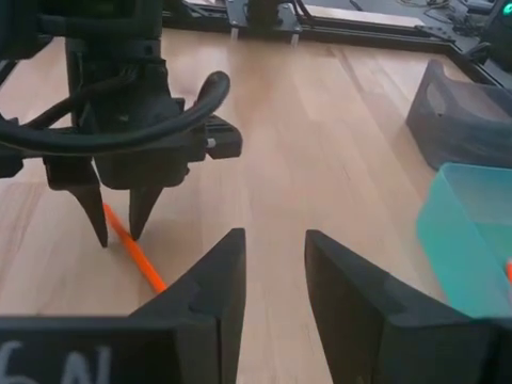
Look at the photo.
Q: Quick one: lateral offset from the jaws to the teal tray at <488, 251> in millimetres? Answer in a sentence.
A: For the fingers to line up with the teal tray at <488, 251>, the hand should shift 162 mm right.
Q: What's the spacing between the jaw tips and the pencil at <136, 256> in millimetres? Answer in a sentence.
A: The gap from the gripper tips to the pencil at <136, 256> is around 197 mm.
Q: How far ahead of the fingertips is the teal tray at <488, 251>, measured along the gripper's pointing direction in millimetres? Answer in a sentence.
A: Looking down the gripper's axis, the fingertips are behind the teal tray at <488, 251> by 119 mm.
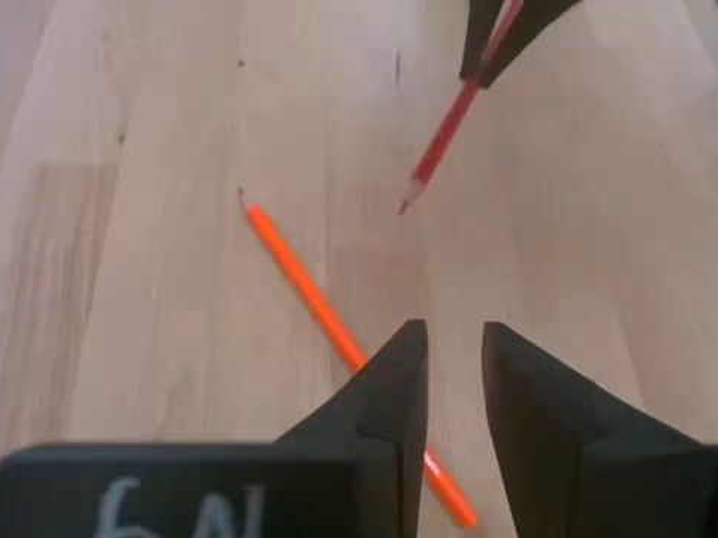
Q: Quick one: lateral offset from the jaws to the orange pencil at <311, 299> in millimetres? Answer in a sentence.
A: For the fingers to line up with the orange pencil at <311, 299>, the hand should shift 55 mm left.
Q: How far ahead of the fingertips is the orange pencil at <311, 299>, measured along the gripper's pointing direction in millimetres? Answer in a sentence.
A: Looking down the gripper's axis, the fingertips are behind the orange pencil at <311, 299> by 96 mm.
